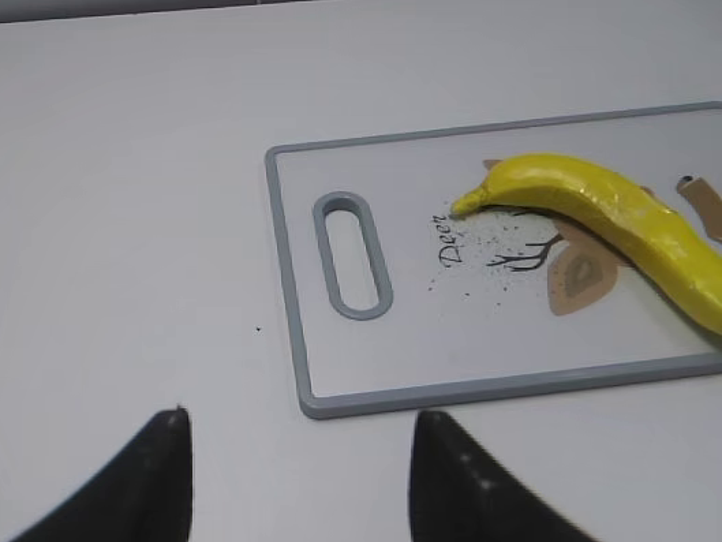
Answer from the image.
Along the gripper's pointing direction, the board at (395,346) lies ahead of the fingertips by 9 in.
Relative to my fingers, the board at (395,346) is on my right.
